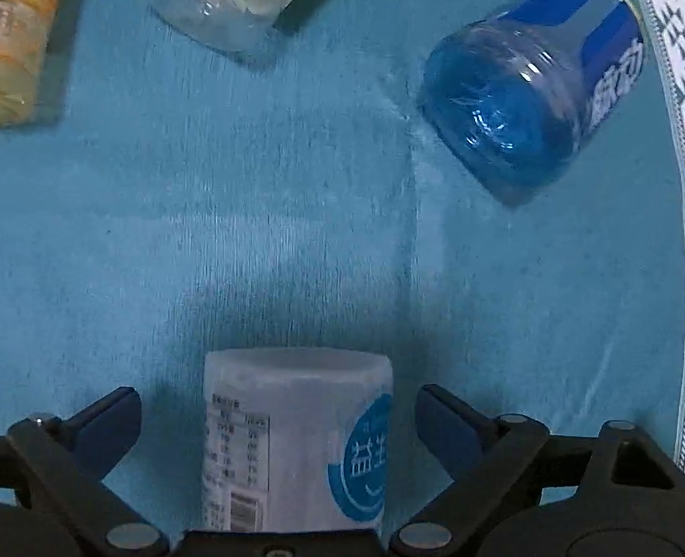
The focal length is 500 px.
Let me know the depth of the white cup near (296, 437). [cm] Close to 12.0 centimeters.
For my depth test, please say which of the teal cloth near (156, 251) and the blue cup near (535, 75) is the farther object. The teal cloth, by depth.
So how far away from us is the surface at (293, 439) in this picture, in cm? Estimated at 12.0 centimeters.
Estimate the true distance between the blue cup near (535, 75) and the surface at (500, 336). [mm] The distance is about 108 millimeters.
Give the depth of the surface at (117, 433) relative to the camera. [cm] The depth is 12.4 centimeters.
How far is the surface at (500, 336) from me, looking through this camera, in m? I'd estimate 0.202 meters.
